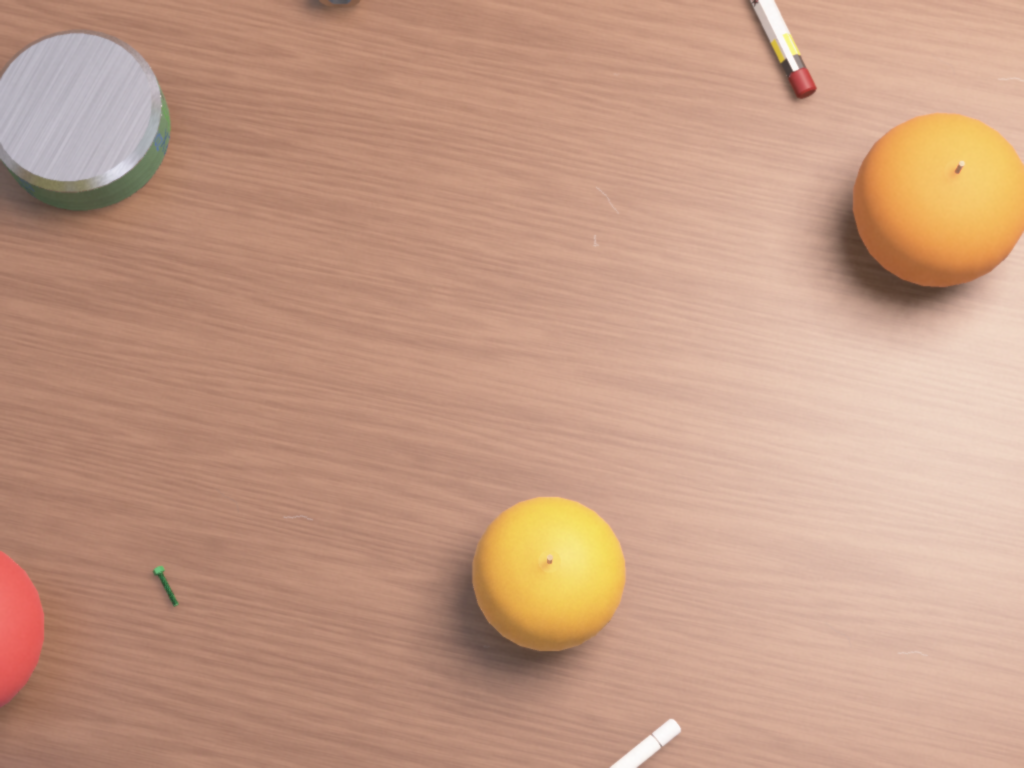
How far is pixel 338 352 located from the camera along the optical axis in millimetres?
970

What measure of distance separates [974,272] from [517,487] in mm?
237

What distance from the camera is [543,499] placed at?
2.963 ft

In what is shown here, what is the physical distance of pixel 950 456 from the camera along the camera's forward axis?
3.134 feet

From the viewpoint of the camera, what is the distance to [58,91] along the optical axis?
0.97m

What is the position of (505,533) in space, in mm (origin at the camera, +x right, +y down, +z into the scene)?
(-3, 67, 889)

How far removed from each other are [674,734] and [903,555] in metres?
0.14

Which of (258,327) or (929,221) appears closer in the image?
(929,221)

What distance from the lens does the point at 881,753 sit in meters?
0.92

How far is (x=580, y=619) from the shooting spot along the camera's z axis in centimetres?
88.3

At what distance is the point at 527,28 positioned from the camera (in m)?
1.01

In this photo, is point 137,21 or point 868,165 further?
point 137,21

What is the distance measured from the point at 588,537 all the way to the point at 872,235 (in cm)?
19.9

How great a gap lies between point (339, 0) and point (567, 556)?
0.32 metres

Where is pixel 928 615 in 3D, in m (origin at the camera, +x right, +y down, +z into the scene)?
(0.195, 0.109, 0.936)

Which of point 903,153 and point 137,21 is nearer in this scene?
point 903,153

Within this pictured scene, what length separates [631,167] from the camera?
994 mm
